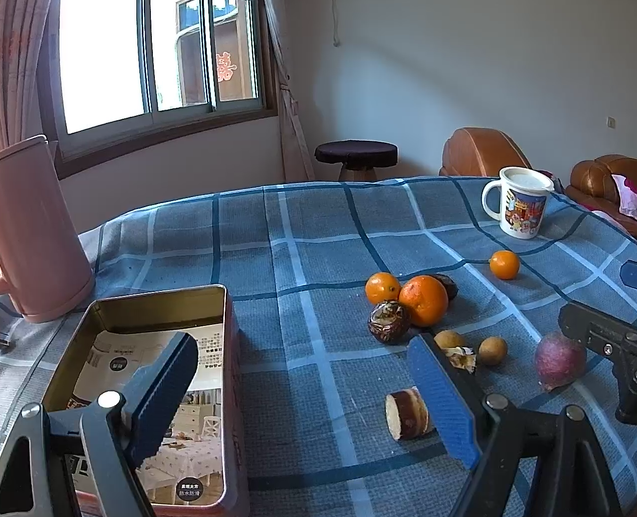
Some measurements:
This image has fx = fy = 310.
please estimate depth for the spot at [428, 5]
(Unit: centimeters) Estimated at 172.9 cm.
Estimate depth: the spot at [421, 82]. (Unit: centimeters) Depth: 211.6 cm.
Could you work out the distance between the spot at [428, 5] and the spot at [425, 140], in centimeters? approx 121.0 cm
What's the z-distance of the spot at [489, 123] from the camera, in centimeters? It's roughly 208.7 cm from the lens.
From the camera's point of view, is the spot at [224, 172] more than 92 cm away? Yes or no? yes
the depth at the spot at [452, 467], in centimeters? 15.2 cm or so.
